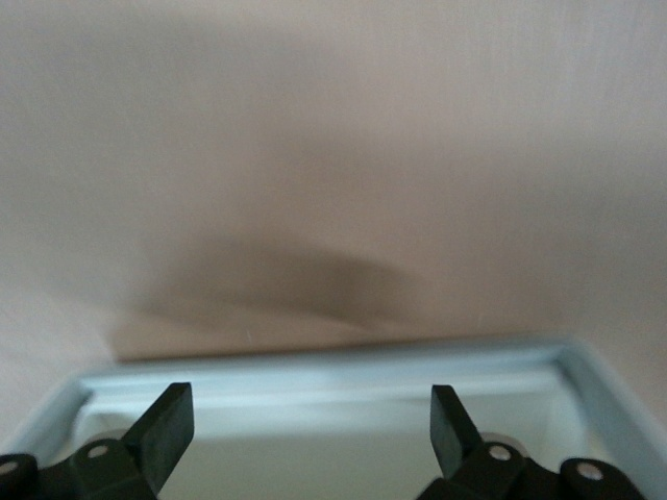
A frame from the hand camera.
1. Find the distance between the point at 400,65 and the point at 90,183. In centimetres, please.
14.8 centimetres
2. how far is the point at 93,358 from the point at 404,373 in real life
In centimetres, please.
18.3 centimetres
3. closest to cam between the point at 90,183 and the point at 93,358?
the point at 90,183
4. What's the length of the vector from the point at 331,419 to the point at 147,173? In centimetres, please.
15.5 centimetres
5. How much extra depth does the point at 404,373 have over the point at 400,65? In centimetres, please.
5.0 centimetres
